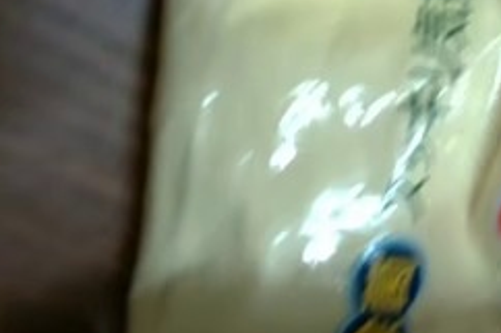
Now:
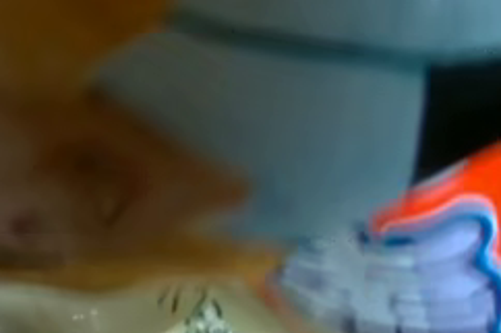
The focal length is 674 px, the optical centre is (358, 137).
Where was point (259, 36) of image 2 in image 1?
out of view
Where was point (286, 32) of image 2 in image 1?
out of view
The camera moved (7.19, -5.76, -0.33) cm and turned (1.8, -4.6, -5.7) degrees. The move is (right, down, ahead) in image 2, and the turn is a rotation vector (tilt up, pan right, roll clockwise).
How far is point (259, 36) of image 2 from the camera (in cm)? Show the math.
Same point in image 1: out of view, so can't triangulate
Depth by eye ≈ 11.3 cm
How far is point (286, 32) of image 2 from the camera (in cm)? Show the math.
Same point in image 1: out of view, so can't triangulate
Depth by eye ≈ 11.5 cm
